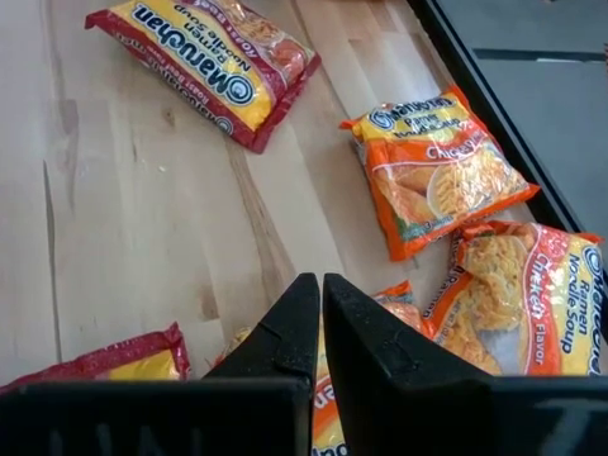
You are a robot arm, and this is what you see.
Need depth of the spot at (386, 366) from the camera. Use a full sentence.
The camera is separated from the spot at (386, 366) by 6.2 cm.
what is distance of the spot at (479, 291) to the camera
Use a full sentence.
The spot at (479, 291) sits 26.5 cm from the camera.
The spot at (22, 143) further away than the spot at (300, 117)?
no
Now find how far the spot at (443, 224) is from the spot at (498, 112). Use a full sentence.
A string stretched from the spot at (498, 112) to the spot at (443, 224) would measure 15.4 cm.
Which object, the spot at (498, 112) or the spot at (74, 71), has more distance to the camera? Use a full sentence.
Out of the spot at (498, 112) and the spot at (74, 71), the one further from the camera is the spot at (498, 112).
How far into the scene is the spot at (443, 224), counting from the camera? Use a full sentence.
The camera is separated from the spot at (443, 224) by 28.6 cm.
